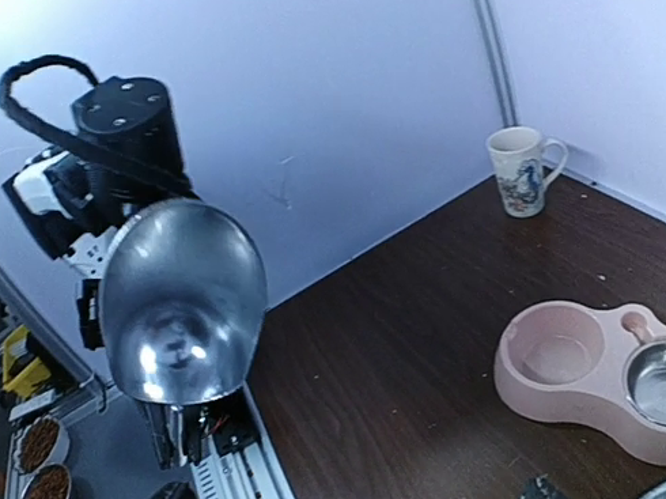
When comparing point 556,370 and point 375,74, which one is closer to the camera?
point 556,370

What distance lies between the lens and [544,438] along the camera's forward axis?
1.510 feet

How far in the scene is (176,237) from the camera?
0.18m

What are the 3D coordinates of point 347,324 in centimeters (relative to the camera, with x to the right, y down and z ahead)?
(2.3, 12.0, 73.3)

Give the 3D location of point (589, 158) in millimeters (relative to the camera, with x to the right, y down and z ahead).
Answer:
(487, -177, 776)

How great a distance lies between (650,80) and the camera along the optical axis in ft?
1.82

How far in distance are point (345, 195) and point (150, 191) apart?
0.60 metres

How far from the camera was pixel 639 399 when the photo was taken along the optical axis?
422 millimetres

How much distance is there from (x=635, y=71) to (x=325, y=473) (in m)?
0.74

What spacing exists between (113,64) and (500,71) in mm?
730

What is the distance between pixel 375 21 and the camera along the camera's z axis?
0.73 m

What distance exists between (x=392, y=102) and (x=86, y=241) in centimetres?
57.2

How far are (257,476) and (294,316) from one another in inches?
11.92

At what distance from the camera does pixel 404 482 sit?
0.49 metres

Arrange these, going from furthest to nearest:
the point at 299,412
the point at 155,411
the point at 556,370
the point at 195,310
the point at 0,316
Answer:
1. the point at 0,316
2. the point at 299,412
3. the point at 556,370
4. the point at 155,411
5. the point at 195,310

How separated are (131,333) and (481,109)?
891 millimetres

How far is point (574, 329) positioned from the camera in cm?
53.4

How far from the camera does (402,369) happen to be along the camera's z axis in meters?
0.62

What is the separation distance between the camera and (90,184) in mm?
282

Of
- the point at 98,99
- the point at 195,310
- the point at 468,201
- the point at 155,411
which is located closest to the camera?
the point at 195,310

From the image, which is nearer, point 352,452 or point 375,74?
point 352,452

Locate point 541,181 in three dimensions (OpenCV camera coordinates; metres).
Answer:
(0.355, -0.118, 0.728)

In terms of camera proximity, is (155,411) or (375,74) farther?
(375,74)
